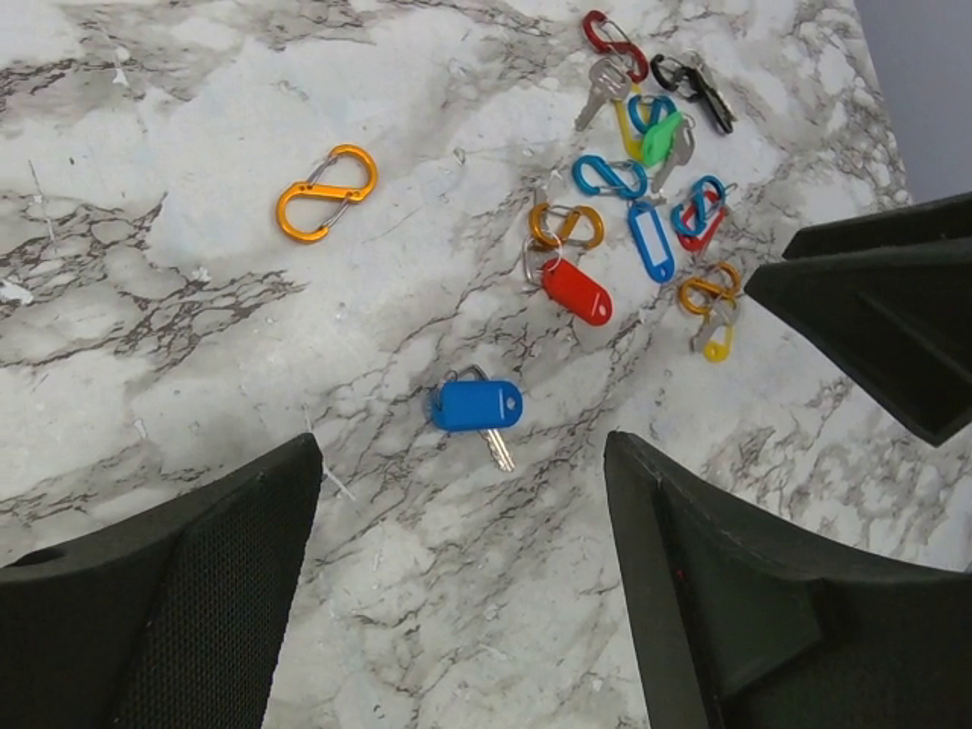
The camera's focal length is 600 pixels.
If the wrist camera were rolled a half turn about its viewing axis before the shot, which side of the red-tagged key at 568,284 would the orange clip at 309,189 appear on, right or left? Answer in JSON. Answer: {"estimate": "right"}
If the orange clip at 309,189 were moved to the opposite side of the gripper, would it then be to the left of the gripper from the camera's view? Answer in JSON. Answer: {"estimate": "no"}
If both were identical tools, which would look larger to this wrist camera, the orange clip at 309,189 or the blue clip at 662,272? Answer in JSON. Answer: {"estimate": "the orange clip"}
